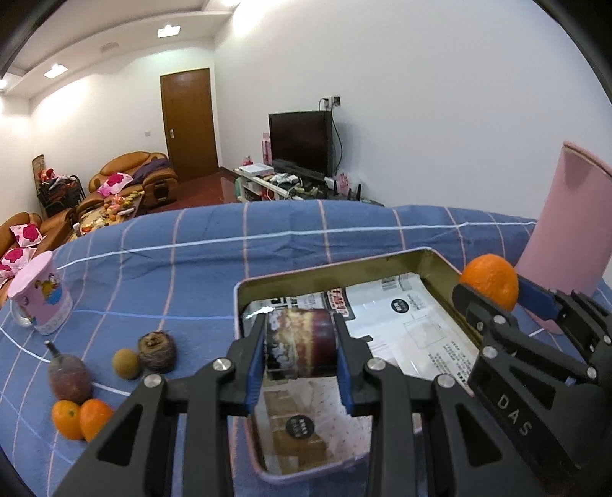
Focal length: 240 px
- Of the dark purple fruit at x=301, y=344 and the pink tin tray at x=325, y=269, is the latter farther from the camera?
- yes
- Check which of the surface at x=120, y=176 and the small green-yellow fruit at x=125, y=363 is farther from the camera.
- the surface at x=120, y=176
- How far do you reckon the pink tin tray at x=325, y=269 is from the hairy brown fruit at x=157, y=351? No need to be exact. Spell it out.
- one hundred sixty-three millimetres
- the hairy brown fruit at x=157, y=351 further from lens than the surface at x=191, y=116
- no
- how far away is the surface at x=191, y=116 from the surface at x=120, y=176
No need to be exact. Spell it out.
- one thousand six hundred forty-six millimetres
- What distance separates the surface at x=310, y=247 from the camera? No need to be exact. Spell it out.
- two hundred fifty millimetres
